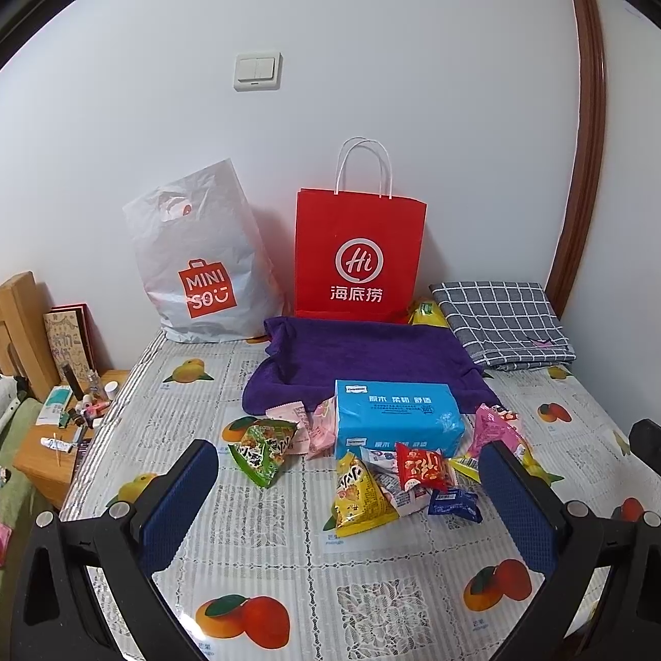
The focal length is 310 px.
> With the gripper opened to 10 cm, will the green snack packet seen at x=265, y=441 fit between the fingers?
(1) No
(2) Yes
(2)
> which one closer to camera, the white plastic bag seen at x=206, y=269 or the green snack packet seen at x=265, y=441?
(1) the green snack packet
(2) the white plastic bag
(1)
> How far from the white plastic bag seen at x=206, y=269 is the purple towel seen at x=310, y=352?
(1) 10.5 cm
(2) 23.0 cm
(2)
> Figure out whether the purple towel or the yellow packet seen at x=361, y=506 is nearer the camera.
(1) the yellow packet
(2) the purple towel
(1)
